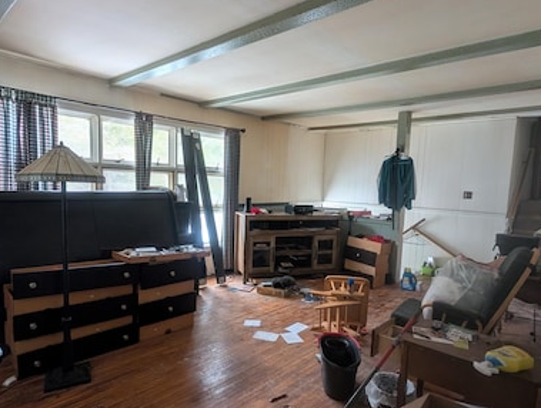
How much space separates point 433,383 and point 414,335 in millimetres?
243

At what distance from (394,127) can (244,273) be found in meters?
3.46

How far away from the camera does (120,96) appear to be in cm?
409

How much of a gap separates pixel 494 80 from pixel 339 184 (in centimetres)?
338

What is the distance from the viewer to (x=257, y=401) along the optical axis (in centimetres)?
221

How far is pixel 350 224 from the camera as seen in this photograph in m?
5.59

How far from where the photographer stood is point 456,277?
2.77 metres

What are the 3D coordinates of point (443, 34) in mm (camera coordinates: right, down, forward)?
(1230, -1195, 2546)

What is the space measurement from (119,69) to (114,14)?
122 cm

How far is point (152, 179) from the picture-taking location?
451 centimetres

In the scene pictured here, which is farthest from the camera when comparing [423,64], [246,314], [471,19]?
[246,314]

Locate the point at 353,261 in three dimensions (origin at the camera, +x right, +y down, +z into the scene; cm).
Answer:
(127, 89, 533)

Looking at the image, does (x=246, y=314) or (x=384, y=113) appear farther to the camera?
(x=384, y=113)

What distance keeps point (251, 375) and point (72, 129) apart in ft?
10.2

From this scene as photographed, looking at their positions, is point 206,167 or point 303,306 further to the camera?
point 206,167

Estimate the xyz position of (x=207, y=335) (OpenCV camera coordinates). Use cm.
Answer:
(-57, 120, 315)

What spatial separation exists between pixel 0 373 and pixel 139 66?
9.09 feet

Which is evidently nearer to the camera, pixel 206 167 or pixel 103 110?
pixel 103 110

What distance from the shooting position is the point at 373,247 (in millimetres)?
4995

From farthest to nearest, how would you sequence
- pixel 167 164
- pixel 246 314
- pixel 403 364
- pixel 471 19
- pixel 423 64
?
pixel 167 164, pixel 246 314, pixel 423 64, pixel 471 19, pixel 403 364

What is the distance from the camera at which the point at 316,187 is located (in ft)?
22.1

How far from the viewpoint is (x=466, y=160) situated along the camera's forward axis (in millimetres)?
5274

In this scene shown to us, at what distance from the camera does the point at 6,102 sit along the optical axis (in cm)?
322
